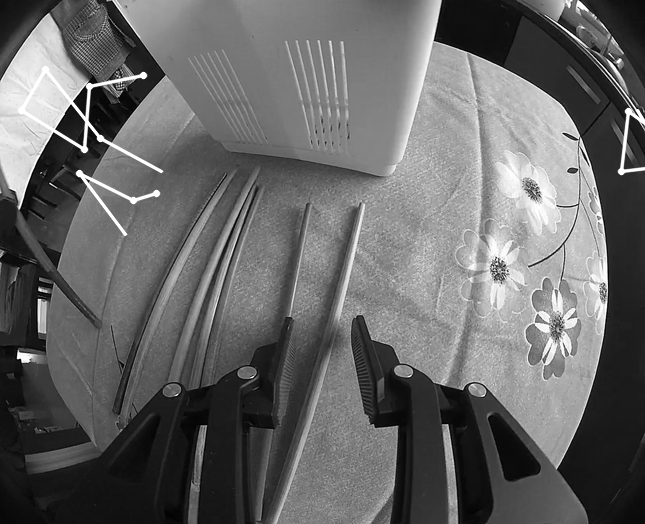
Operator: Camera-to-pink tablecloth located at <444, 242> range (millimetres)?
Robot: 137 mm
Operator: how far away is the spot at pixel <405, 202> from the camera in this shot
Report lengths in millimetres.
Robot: 146 mm
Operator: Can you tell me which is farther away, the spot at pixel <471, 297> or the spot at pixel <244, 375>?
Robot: the spot at pixel <471, 297>
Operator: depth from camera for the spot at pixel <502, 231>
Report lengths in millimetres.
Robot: 133 mm
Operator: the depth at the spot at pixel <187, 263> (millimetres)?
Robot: 154 mm
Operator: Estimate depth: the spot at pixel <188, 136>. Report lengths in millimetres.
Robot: 185 mm
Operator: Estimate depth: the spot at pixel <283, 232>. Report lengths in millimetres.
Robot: 150 mm
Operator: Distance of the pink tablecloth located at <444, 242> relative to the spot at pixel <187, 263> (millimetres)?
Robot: 168 mm
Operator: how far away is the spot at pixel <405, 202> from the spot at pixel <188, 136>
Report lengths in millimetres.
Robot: 197 mm
